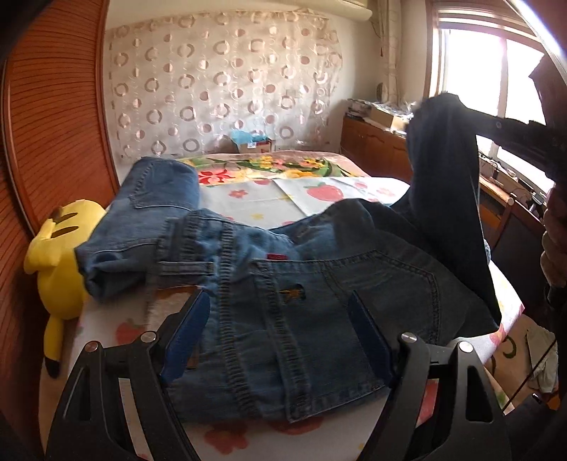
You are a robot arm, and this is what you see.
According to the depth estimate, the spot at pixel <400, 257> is 8 inches from the camera.
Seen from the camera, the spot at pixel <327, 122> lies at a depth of 78 inches.
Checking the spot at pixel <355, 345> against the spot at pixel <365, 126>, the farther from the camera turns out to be the spot at pixel <365, 126>.
